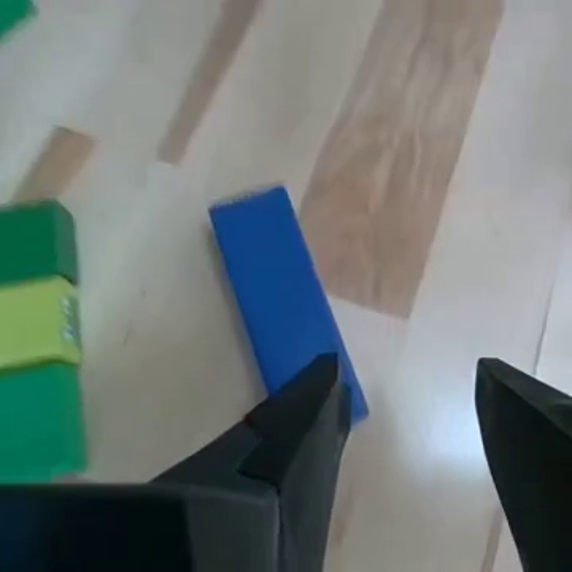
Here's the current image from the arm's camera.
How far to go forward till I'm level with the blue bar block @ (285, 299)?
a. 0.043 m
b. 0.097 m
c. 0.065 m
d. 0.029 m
a.

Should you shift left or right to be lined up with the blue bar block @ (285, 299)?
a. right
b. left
b.

